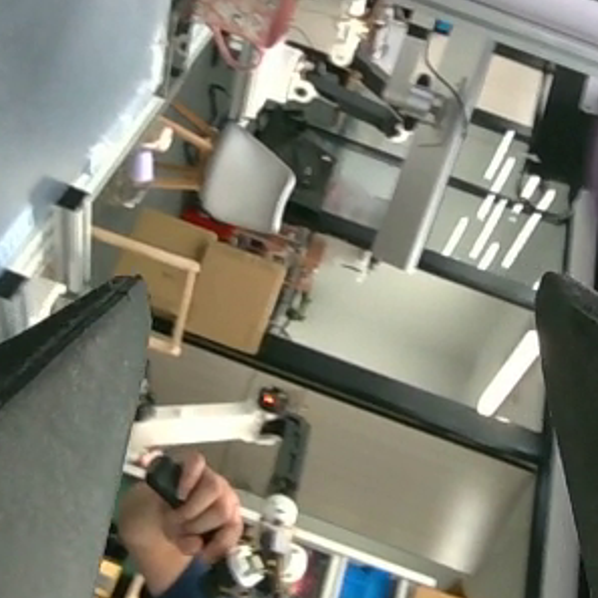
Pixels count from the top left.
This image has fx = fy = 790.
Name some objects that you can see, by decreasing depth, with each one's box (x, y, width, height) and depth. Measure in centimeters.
- cardboard box: [115, 209, 102, 109]; 423.3 cm
- cardboard box: [187, 244, 99, 110]; 419.6 cm
- white chair: [153, 103, 143, 133]; 383.2 cm

